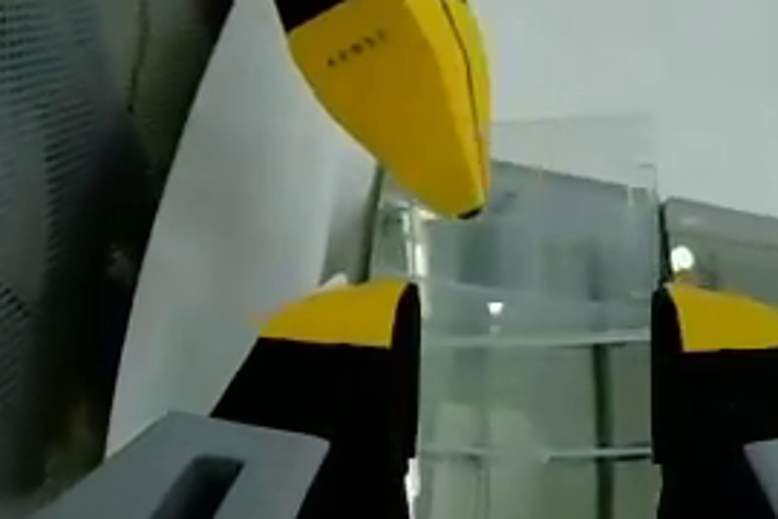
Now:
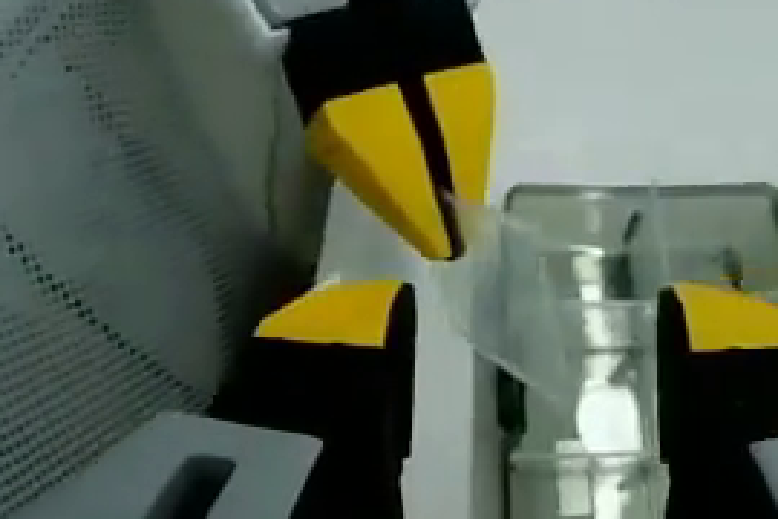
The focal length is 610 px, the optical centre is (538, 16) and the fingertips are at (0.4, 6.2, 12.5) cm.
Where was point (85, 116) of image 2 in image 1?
out of view
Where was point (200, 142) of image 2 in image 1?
[69, 20]
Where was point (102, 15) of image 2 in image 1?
out of view
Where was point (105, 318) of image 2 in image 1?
out of view
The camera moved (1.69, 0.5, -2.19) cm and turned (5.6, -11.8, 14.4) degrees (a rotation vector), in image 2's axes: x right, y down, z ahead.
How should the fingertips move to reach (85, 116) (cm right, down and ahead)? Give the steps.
In image 1: out of view, so can't triangulate
Depth by eye ≈ 18.8 cm
Right of the camera ≈ -17.7 cm
Down from the camera ≈ 3.9 cm
Offset = (right, down, depth) − fingertips = (-17.7, 3.9, 18.8) − (0.4, 6.2, 12.5) = (-18.1, -2.3, 6.3) cm
Between the fingers? no
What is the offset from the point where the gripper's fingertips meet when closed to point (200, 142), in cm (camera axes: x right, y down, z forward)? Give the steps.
In image 1: (69, 20)
Lens distortion: too large to triangulate
Depth by eye ≈ 25.4 cm
Right of the camera ≈ -16.1 cm
Down from the camera ≈ 6.0 cm
Offset = (right, down, depth) − fingertips = (-16.1, 6.0, 25.4) − (0.4, 6.2, 12.5) = (-16.5, -0.2, 12.9) cm
Between the fingers? no
